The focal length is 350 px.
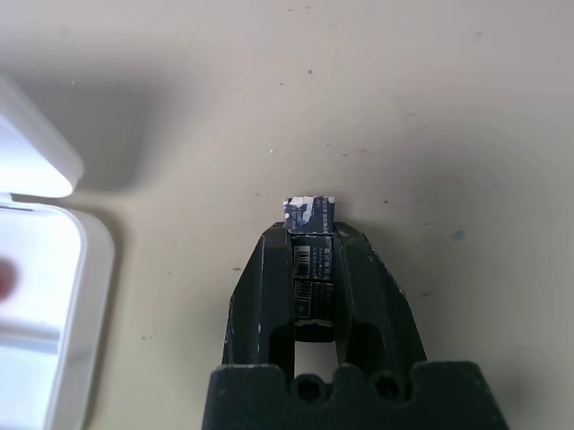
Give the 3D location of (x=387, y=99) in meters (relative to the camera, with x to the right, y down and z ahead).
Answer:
(0.038, -0.041, 0.125)

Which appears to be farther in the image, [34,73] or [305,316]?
[34,73]

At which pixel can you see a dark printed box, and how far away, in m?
[312,241], 0.108 m

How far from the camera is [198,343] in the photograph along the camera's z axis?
0.117 metres

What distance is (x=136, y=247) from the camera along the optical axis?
5.00 inches

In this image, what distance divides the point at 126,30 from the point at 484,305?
0.557 ft

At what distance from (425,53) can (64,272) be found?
0.493 ft

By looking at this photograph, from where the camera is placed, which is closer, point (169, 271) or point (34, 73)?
point (169, 271)

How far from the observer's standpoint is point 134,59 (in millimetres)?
143

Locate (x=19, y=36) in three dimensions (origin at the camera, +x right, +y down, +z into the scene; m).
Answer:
(-0.110, -0.075, 0.148)

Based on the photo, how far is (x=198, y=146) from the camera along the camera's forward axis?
131 millimetres

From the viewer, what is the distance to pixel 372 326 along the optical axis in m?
0.076

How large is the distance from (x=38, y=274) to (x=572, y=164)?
184 mm

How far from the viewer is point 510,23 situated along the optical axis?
0.125 m

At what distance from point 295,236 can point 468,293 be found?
0.057m

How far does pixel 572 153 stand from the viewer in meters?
0.114

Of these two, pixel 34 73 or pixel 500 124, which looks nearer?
pixel 500 124

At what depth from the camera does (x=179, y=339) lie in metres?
0.118
